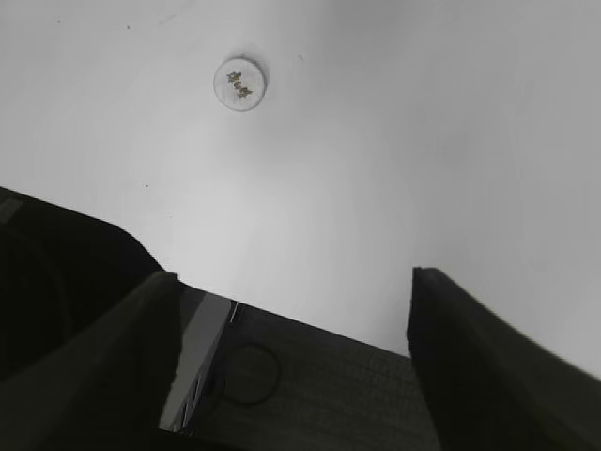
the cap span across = 1.1 inches
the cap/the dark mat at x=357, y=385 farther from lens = the dark mat
